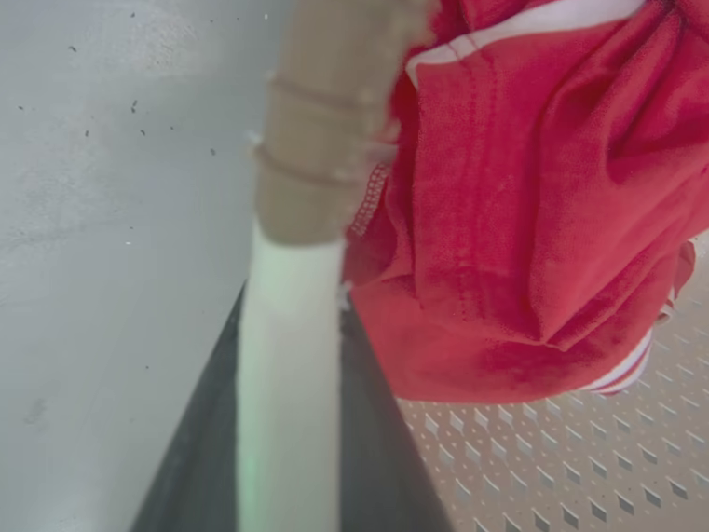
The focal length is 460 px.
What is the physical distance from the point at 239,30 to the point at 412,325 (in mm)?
131

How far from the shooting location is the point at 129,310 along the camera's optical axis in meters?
0.215

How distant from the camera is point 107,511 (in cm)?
28.4

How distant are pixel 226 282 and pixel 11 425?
0.154m

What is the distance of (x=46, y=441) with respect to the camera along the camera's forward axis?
0.245 m

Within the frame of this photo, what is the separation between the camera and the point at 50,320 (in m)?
0.210

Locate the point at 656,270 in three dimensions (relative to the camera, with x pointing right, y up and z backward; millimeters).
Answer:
(100, -1, -162)

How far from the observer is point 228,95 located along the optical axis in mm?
181

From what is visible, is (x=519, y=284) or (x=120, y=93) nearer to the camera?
(x=519, y=284)

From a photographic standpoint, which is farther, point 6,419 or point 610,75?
point 6,419

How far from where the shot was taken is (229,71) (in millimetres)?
177

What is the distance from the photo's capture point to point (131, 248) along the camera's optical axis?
201mm

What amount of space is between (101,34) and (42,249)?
99mm

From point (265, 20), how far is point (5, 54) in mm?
105

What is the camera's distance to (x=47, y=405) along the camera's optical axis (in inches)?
9.19

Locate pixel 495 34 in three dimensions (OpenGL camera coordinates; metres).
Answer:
(0.041, 0.067, -0.132)

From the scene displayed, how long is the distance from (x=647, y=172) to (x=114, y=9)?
19.0cm

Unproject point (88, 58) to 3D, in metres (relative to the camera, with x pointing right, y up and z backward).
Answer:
(-0.106, 0.083, -0.166)

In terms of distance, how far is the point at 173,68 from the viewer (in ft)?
0.569

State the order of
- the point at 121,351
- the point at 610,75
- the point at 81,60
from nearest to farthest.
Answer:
the point at 610,75, the point at 81,60, the point at 121,351

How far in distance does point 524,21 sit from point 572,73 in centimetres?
2.0

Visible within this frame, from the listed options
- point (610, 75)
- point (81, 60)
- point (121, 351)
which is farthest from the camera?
point (121, 351)

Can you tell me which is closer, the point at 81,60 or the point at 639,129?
the point at 639,129
